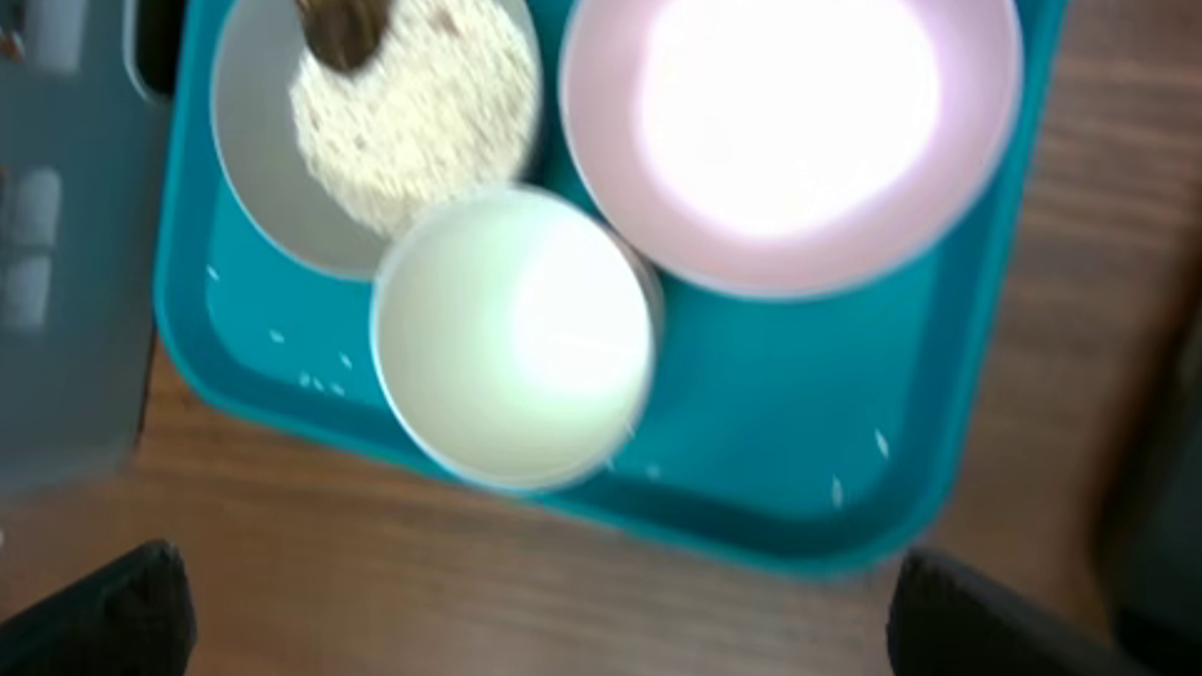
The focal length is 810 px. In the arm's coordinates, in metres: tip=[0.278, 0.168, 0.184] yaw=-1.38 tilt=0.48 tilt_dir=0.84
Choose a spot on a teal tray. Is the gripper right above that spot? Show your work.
Teal tray: pixel (784, 467)
Spot straight below the gripper: (706, 368)
Gap right in the image ≈ 0.026 m
Gap up in the image ≈ -0.032 m
Image right, in the arm's axes = (cos(yaw), sin(yaw)) = (cos(-1.38), sin(-1.38)) = (0.190, -0.982)
Image up, in the arm's axes = (-sin(yaw), cos(yaw)) = (0.982, 0.190)
Move = gap right × image right + gap up × image up = 0.026 × (0.190, -0.982) + (-0.032) × (0.982, 0.190) = (-0.026, -0.032) m
Target = tip + move = (0.278, 0.168) + (-0.026, -0.032) = (0.252, 0.136) m
Distance to move = √((-0.026)² + (-0.032)²) = 0.041 m
Lined up (within 0.02 m)? 0.041 ≥ 0.02, so no
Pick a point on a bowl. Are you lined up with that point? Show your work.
Bowl: pixel (789, 66)
Spot straight below the gripper: (706, 368)
Gap right in the image ≈ 0.026 m
Gap up in the image ≈ 0.098 m
Image right, in the arm's axes = (cos(yaw), sin(yaw)) = (cos(-1.38), sin(-1.38)) = (0.190, -0.982)
Image up, in the arm's axes = (-sin(yaw), cos(yaw)) = (0.982, 0.190)
Move = gap right × image right + gap up × image up = 0.026 × (0.190, -0.982) + 0.098 × (0.982, 0.190) = (0.101, -0.007) m
Target = tip + move = (0.278, 0.168) + (0.101, -0.007) = (0.379, 0.161) m
Distance to move = √(0.101² + (-0.007)²) = 0.101 m
Lined up (within 0.02 m)? 0.101 ≥ 0.02, so no
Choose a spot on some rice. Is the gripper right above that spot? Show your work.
Rice: pixel (420, 123)
Spot straight below the gripper: (706, 368)
Gap right in the image ≈ -0.100 m
Gap up in the image ≈ 0.084 m
Image right, in the arm's axes = (cos(yaw), sin(yaw)) = (cos(-1.38), sin(-1.38)) = (0.190, -0.982)
Image up, in the arm's axes = (-sin(yaw), cos(yaw)) = (0.982, 0.190)
Move = gap right × image right + gap up × image up = -0.100 × (0.190, -0.982) + 0.084 × (0.982, 0.190) = (0.063, 0.114) m
Target = tip + move = (0.278, 0.168) + (0.063, 0.114) = (0.341, 0.282) m
Distance to move = √(0.063² + 0.114²) = 0.130 m
Lined up (within 0.02 m)? 0.130 ≥ 0.02, so no
